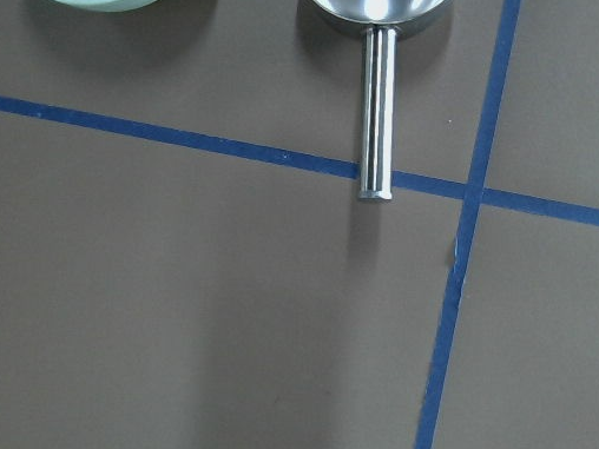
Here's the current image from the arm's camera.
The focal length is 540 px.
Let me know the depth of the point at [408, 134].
33.3cm
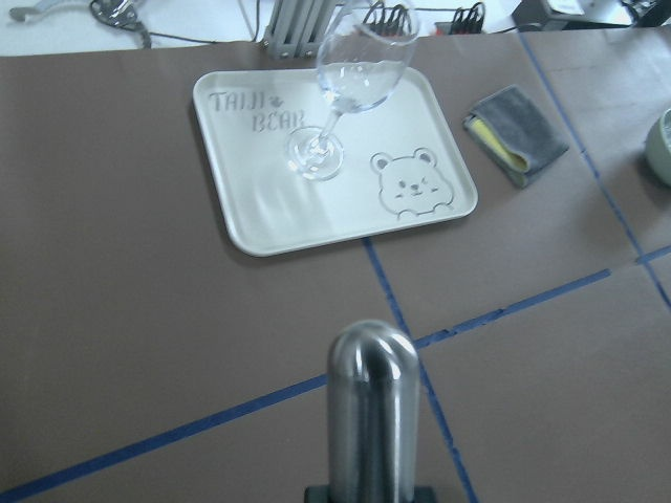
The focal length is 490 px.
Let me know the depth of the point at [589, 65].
81.2cm
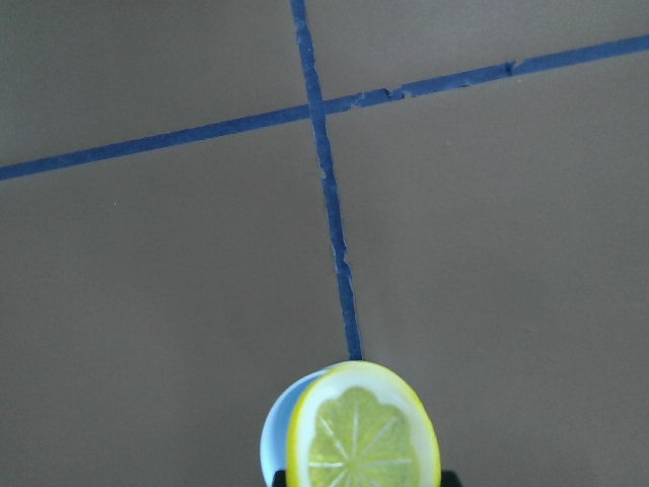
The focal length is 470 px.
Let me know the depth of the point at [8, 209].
33.9cm
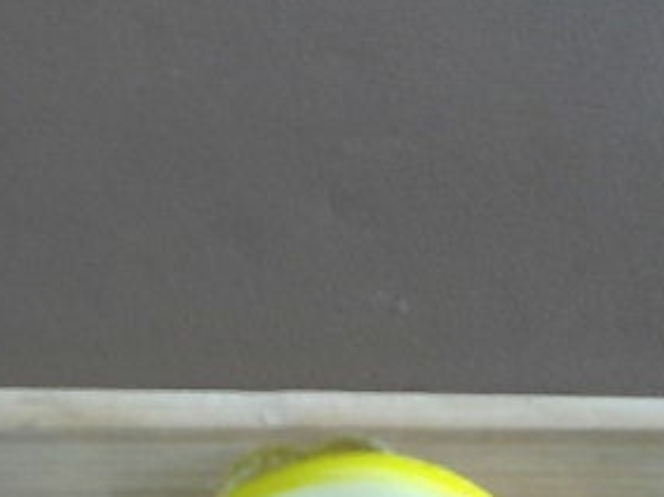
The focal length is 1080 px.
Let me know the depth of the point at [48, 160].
16.2cm
